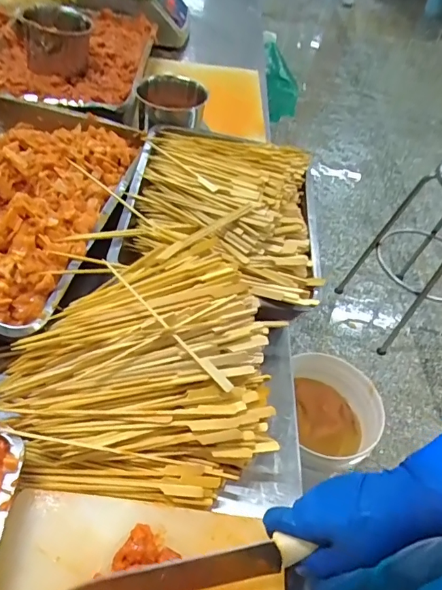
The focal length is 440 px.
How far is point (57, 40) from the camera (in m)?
0.871
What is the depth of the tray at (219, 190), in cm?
66.2
